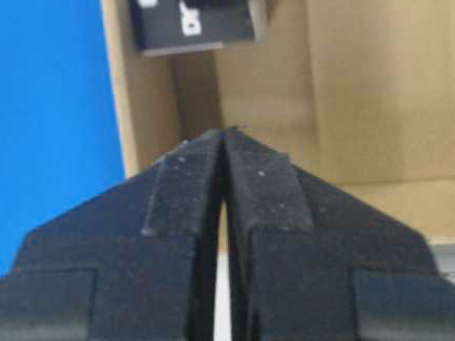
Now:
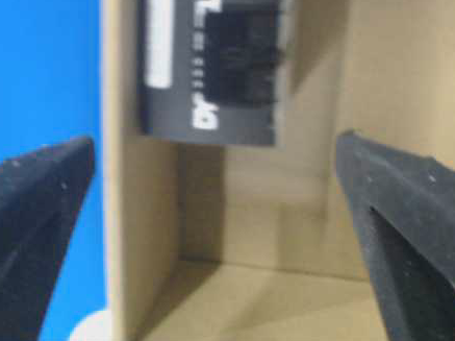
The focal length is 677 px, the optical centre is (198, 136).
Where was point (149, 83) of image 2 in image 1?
[141, 4]
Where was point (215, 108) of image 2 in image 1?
[197, 14]
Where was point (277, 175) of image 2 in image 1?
[266, 95]
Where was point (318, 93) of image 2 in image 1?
[288, 12]
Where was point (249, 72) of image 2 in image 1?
out of view
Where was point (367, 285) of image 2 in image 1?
[362, 182]
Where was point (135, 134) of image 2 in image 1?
[134, 49]
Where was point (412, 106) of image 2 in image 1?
[371, 9]
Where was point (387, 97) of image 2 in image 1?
[348, 4]
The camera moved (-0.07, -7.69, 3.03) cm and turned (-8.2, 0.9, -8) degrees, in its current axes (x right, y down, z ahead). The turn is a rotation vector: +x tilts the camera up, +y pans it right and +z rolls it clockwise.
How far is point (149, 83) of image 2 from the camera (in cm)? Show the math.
Same point in image 1: (141, 4)
Lens distortion: small
Without the rotation = (141, 4) rotated by (8.2, -0.9, 8) degrees = (154, -108)
Parallax in y = -108 − 83 = -191 px
Pixels from centre = -108 − 136 = -244 px
Depth = (focal length × move down − pixels from centre × move ahead) ÷ parallax = (677 × (-7.69) − (-244) × 3.03) ÷ (-191) = (-5206.13 − (-739.32)) ÷ (-191) = -4466.81 ÷ (-191) = 23.4 cm
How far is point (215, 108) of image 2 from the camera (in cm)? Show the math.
Same point in image 1: (197, 14)
Lens distortion: small
Without the rotation = (197, 14) rotated by (8.2, -0.9, 8) degrees = (211, -89)
Parallax in y = -89 − 108 = -197 px
Pixels from centre = -89 − 136 = -225 px
Depth = (focal length × move down − pixels from centre × move ahead) ÷ parallax = (677 × (-7.69) − (-225) × 3.03) ÷ (-197) = (-5206.13 − (-681.75)) ÷ (-197) = -4524.38 ÷ (-197) = 23.0 cm
